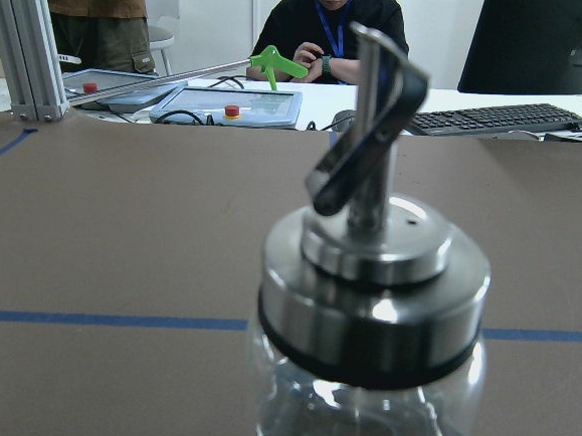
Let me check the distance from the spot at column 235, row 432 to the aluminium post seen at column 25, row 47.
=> About 55.9 cm apart.
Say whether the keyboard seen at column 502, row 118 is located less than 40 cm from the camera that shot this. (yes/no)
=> no
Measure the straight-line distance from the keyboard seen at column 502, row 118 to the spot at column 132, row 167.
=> They're about 83.4 cm apart.
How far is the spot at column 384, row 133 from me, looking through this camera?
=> It's roughly 8.6 cm from the lens.
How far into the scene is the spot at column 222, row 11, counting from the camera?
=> The camera is 234.6 cm from the spot at column 222, row 11.
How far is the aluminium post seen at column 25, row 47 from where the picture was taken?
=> Maybe 58.7 cm.
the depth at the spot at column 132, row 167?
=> I'd say 53.3 cm.
